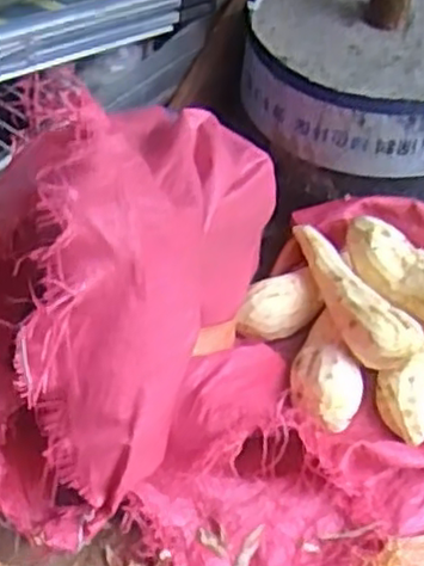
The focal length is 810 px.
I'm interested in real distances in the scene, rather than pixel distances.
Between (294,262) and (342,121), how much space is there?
17.7cm

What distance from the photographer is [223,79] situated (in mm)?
1074

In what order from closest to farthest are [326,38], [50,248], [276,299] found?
[50,248] < [276,299] < [326,38]

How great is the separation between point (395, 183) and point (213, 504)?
45.9 centimetres

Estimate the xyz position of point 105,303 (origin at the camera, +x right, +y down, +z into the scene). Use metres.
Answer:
(-0.076, 0.015, 0.578)

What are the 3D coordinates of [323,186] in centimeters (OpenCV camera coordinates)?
(13.4, -11.5, 103.4)

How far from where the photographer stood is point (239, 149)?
31.56 inches

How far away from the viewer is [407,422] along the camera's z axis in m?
0.859

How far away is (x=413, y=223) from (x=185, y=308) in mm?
473

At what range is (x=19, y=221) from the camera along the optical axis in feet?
2.042

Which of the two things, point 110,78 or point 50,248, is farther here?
point 110,78

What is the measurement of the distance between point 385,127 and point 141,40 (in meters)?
0.328

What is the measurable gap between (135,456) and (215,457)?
0.072 meters

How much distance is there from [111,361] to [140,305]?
0.165ft

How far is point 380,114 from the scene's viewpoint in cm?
94.8

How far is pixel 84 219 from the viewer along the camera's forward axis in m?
0.544

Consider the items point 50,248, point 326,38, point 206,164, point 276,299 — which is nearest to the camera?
point 50,248

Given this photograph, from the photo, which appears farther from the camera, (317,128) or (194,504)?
(317,128)

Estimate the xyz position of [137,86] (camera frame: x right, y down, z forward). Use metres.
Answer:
(-0.096, -0.246, 1.050)

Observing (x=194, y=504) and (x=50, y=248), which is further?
(x=194, y=504)

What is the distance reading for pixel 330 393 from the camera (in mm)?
832

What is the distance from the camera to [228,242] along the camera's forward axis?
824mm

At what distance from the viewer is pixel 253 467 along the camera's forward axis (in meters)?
0.799
